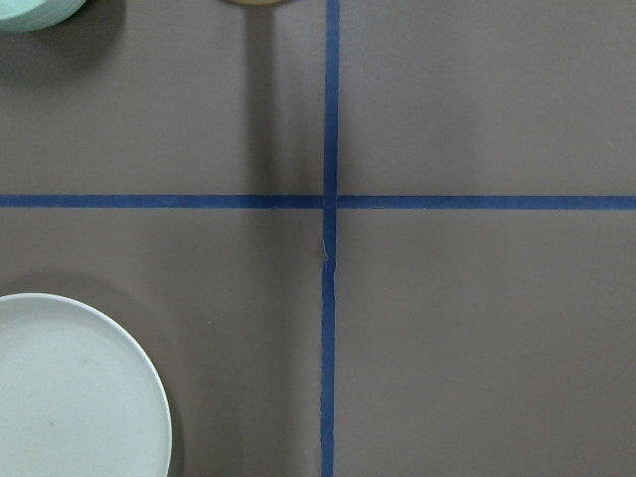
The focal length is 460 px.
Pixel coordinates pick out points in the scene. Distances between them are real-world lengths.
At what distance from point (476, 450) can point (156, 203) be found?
300 millimetres

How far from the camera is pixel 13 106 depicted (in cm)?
35.6

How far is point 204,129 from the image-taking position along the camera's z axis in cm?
34.8

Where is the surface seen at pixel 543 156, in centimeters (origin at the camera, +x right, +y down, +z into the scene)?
(16.3, -5.9, 33.4)

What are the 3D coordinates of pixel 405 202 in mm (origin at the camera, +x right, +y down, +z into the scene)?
(64, -26, 339)

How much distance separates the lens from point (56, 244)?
1.163ft

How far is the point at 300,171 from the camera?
0.34 meters

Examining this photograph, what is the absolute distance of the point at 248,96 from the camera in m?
0.35

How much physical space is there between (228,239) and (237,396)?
11.7cm

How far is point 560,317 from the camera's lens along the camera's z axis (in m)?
0.33

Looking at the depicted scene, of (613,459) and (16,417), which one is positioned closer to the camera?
(613,459)

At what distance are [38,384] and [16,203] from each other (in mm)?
141

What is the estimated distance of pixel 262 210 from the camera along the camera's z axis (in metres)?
0.34

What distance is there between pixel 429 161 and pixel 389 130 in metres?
0.04

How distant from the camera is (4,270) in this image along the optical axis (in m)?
0.36

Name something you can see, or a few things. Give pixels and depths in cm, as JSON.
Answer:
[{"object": "plate", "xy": [70, 397], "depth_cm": 35.1}]
